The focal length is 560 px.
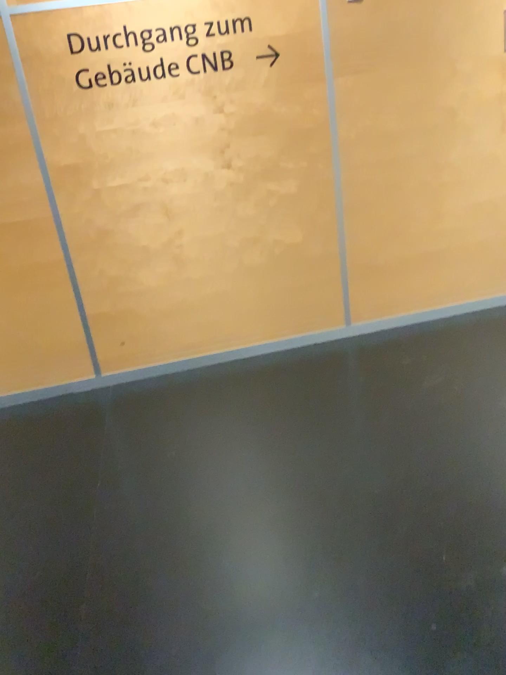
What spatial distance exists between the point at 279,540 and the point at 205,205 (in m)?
1.99

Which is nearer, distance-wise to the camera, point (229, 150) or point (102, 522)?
point (102, 522)

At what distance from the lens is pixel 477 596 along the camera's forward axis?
1657mm

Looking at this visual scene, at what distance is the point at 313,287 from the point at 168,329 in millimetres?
951

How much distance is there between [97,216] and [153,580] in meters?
2.04

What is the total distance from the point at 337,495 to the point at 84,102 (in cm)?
235

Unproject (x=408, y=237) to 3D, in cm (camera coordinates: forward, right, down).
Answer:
(357, 100, -59)

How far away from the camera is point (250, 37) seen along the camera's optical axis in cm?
300

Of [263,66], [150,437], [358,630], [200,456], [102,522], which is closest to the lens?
[358,630]

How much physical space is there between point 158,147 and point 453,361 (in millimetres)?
2009

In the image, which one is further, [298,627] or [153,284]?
[153,284]

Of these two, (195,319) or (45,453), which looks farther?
(195,319)

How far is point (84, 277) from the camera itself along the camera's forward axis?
3.29m

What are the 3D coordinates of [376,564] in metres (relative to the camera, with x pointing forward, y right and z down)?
(1.82, 0.41, 0.76)

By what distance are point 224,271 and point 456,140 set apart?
162 centimetres

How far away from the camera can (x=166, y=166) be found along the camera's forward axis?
3160 mm

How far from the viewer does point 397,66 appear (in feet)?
10.5

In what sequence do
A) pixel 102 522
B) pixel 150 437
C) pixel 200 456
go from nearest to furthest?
1. pixel 102 522
2. pixel 200 456
3. pixel 150 437

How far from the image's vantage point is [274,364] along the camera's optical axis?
3408 mm

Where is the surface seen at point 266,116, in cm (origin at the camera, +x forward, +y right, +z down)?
(317, 8, -121)

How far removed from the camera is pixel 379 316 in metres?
3.70

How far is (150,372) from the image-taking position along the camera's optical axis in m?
3.49

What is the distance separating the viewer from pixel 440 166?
3.45 metres
